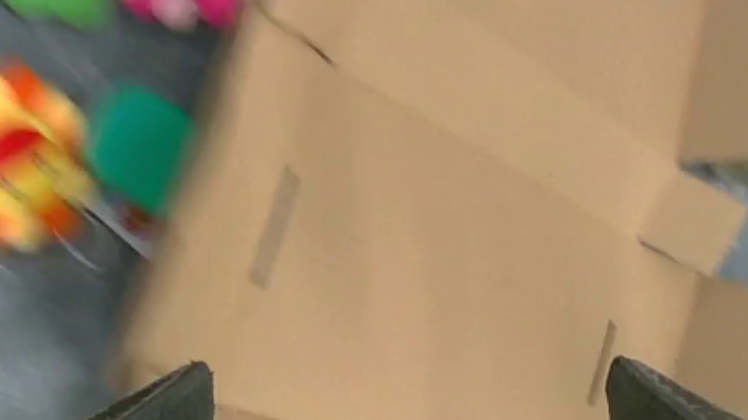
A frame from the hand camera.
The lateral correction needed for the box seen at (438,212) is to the right.
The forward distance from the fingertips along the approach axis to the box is twenty-one centimetres.
